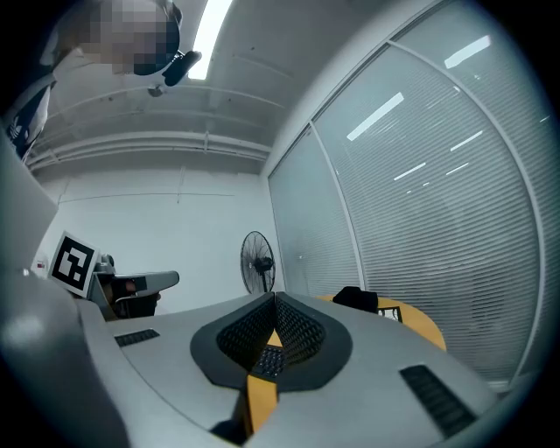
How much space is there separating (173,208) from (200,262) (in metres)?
0.826

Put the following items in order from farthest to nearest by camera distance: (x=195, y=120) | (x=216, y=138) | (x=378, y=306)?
(x=195, y=120) > (x=216, y=138) > (x=378, y=306)

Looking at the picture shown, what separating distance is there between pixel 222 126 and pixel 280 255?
7.976ft

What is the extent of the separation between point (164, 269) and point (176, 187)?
1.128 meters

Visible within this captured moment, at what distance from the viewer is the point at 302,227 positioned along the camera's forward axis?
1373 mm

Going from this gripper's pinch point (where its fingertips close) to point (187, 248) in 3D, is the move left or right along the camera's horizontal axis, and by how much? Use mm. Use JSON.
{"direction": "left", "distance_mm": 1149}

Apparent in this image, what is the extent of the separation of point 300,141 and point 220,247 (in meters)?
1.647

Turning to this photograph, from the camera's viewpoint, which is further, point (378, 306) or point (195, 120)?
point (195, 120)

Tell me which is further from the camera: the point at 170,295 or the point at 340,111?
the point at 170,295

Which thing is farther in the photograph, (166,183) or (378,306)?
(166,183)

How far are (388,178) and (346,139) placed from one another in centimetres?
47.9

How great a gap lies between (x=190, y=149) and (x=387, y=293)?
2593 mm

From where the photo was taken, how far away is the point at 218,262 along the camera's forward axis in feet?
5.130

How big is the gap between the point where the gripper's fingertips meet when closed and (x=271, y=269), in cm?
151.5

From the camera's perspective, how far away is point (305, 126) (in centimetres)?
125.1

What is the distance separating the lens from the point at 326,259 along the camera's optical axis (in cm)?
108.5

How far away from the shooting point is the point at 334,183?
3.331 ft

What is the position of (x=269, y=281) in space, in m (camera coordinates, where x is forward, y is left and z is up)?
(1.457, 0.126, -0.675)

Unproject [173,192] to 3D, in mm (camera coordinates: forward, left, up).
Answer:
(1558, 1509, 443)

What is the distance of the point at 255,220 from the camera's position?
6.488 ft

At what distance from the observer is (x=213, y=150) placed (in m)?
1.659

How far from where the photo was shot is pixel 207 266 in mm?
1492

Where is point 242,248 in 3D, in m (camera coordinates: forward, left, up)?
(1.605, 0.464, -0.312)

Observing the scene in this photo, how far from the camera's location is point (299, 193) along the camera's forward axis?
1414mm

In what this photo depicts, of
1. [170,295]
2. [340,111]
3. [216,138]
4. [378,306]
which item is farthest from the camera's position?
[216,138]

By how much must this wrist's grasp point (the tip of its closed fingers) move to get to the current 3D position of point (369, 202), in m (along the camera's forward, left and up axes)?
(0.660, -0.596, 0.189)

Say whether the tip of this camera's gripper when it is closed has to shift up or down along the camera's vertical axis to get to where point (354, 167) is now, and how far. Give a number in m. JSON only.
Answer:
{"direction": "up", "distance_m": 0.457}
